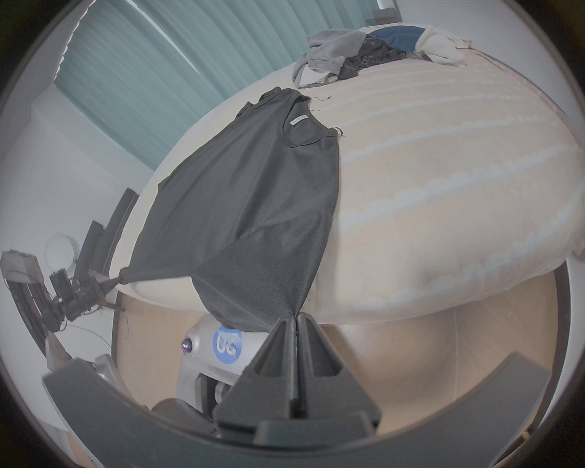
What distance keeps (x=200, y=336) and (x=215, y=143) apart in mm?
537

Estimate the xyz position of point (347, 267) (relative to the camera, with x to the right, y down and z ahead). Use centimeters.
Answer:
(4.4, 2.7, 12.1)

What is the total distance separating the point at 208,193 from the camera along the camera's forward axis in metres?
0.263

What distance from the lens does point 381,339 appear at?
372mm

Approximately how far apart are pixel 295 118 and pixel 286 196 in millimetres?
184

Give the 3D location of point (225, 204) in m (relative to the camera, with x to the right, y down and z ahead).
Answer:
(-0.098, -0.044, 0.221)

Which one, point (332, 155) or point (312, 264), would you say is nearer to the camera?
point (312, 264)

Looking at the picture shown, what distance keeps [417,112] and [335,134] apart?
126 mm

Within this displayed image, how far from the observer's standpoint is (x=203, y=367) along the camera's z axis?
0.299m

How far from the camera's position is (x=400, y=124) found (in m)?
0.151

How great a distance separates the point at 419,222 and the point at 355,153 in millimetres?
105

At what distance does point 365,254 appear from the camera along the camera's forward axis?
116 millimetres

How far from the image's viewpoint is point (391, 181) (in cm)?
12.7

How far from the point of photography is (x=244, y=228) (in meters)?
0.182

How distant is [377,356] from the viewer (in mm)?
354

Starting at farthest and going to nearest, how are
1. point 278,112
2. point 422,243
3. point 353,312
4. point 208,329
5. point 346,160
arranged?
point 208,329
point 278,112
point 346,160
point 353,312
point 422,243

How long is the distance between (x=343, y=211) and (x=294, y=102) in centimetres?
30.4

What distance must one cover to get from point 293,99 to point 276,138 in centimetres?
15.1

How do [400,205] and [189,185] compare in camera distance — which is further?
[189,185]

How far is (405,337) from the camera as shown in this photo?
343 millimetres

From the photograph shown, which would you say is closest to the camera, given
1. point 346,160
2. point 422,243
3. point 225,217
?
point 422,243

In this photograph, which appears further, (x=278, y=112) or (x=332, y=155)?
(x=278, y=112)

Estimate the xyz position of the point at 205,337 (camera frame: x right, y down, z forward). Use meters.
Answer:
(-0.225, 0.267, 0.331)
